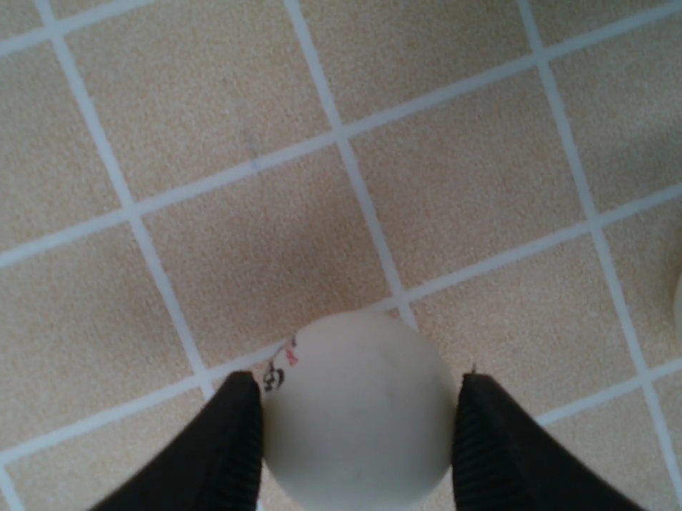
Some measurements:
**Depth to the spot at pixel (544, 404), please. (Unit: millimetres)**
148 millimetres.

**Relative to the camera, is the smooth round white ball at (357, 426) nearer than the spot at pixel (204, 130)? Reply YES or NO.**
YES.

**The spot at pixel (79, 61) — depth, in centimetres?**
13.2 centimetres.

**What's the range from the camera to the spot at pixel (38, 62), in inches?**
5.2 inches.

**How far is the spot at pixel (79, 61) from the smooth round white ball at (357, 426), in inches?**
3.6 inches.

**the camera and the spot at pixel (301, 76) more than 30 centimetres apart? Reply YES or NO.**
NO.

